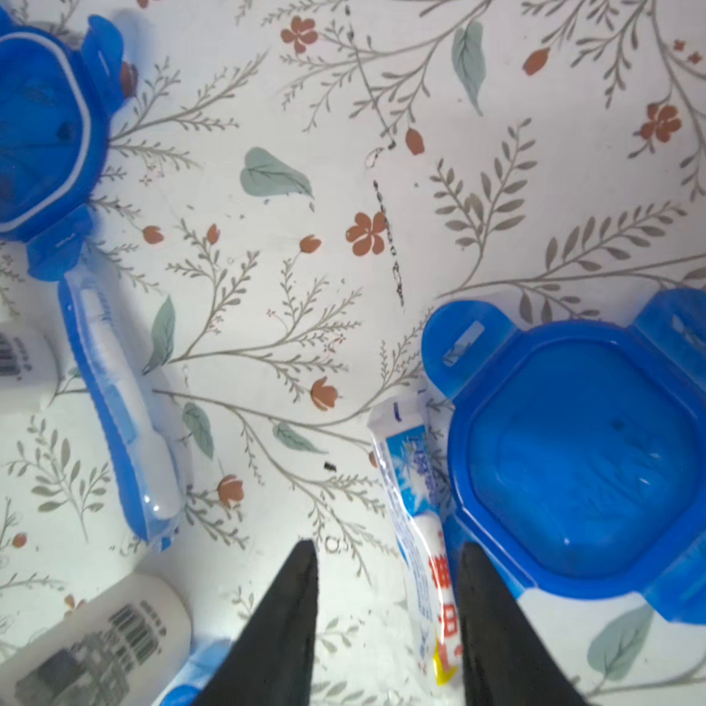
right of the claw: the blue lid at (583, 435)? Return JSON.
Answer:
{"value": true}
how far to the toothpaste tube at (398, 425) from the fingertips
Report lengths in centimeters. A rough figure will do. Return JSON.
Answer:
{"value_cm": 5}
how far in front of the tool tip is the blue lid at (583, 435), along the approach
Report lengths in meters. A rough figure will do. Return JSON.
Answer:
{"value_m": 0.05}
